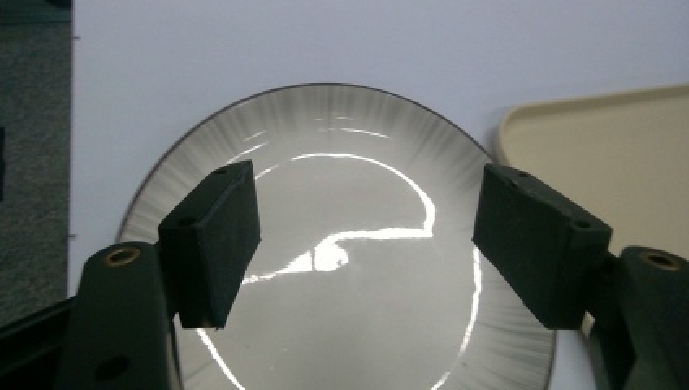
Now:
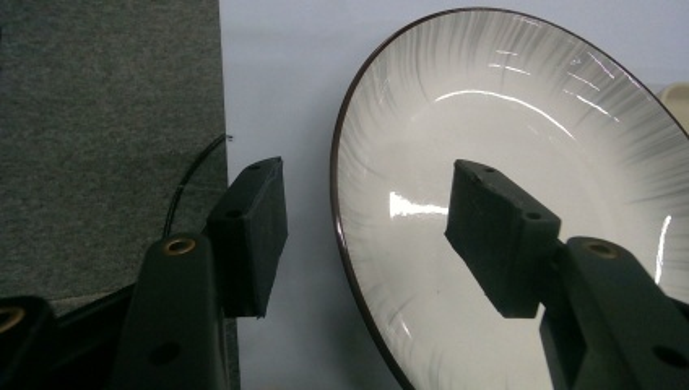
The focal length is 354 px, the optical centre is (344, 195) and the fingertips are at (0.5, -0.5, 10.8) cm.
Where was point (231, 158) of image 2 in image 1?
[72, 254]
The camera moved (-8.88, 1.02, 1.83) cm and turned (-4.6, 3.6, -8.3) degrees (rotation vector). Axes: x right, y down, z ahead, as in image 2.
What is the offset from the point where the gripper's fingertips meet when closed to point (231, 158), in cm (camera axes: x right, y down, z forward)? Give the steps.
Match in image 1: (72, 254)
Lens distortion: small
Corrected for the turn = (72, 254) rotated by (4.6, -3.6, 8.3) degrees = (33, 184)
Shift in x = 33 − 231 = -198 px
Pixels from centre = 33 − 344 = -311 px
Depth = (focal length × move right − pixels from centre × move ahead) / shift = (354 × (-8.88) − (-311) × 1.83) / (-198) = (-3143.52 − (-569.13)) / (-198) = -2574.39 / (-198) = 13.0 cm
Right of the camera = (x − centre x) × depth / focal length = (231 − 344) × 13.0 / 354 = -4.1 cm
Down from the camera = (y − centre y) × depth / focal length = (158 − 195) × 13.0 / 354 = -1.4 cm
Offset = (right, down, depth) − fingertips = (-4.1, -1.4, 13.0) − (0.5, -0.5, 10.8) = (-4.6, -0.9, 2.2) cm
Is that point where the fingertips would close? no
